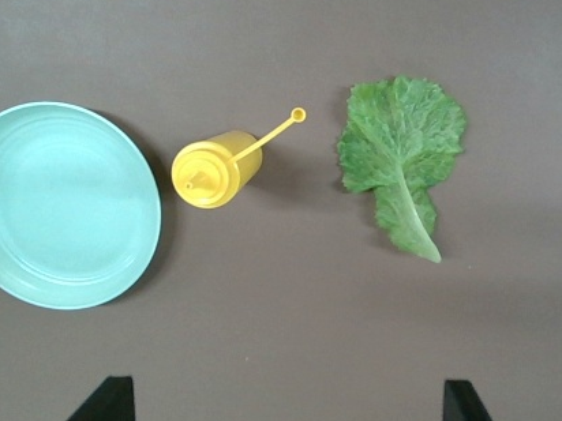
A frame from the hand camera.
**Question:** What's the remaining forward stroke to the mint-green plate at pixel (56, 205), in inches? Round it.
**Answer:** around 14 inches

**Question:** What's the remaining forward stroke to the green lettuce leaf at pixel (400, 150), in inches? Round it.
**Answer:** around 13 inches

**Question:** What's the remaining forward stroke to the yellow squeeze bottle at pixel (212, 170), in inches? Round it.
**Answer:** around 8 inches

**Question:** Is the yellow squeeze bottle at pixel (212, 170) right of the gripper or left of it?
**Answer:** left

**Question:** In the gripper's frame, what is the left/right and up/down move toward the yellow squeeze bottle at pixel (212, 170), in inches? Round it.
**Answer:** left: 3 inches, up: 2 inches

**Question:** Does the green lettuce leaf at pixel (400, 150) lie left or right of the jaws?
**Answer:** right

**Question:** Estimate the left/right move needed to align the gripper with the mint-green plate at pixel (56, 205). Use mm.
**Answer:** left: 248 millimeters

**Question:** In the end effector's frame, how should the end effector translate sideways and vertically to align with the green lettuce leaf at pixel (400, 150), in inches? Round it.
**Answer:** right: 3 inches, up: 3 inches

